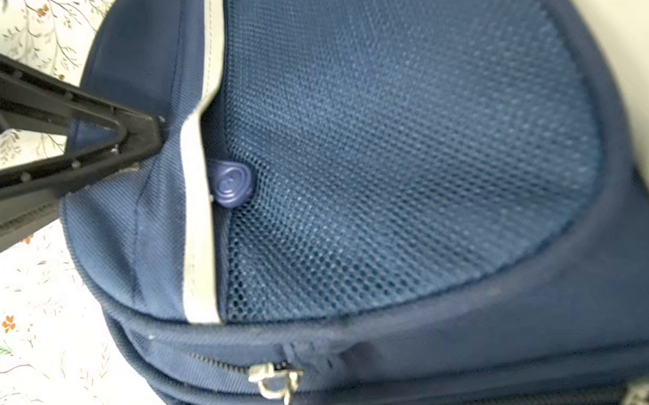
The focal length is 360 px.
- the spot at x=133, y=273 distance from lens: 101 millimetres.
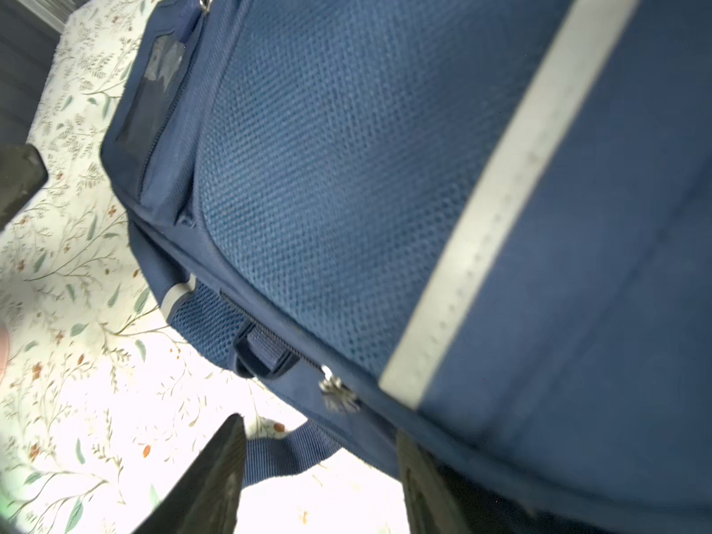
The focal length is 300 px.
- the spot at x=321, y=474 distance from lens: 177 millimetres.
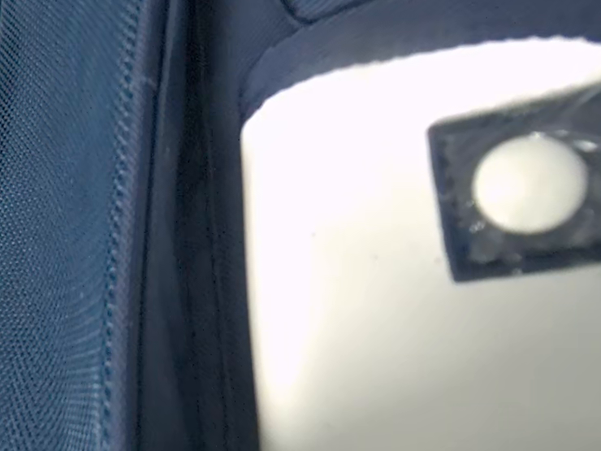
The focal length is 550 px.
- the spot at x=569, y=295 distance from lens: 88 millimetres.
